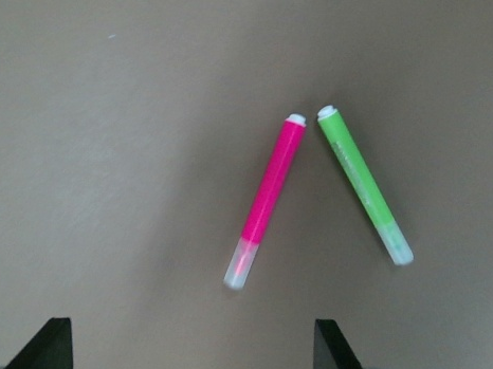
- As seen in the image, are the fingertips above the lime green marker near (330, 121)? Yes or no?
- No.
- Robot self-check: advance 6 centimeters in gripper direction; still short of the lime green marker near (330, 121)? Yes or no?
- yes
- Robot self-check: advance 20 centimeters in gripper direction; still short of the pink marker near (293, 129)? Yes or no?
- no
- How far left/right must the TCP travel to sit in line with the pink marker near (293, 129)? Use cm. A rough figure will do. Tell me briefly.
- Roughly 6 centimeters right for the pink marker near (293, 129).
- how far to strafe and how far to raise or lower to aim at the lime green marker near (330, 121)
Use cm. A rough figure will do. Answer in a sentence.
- Move 9 centimeters right and 9 centimeters up.
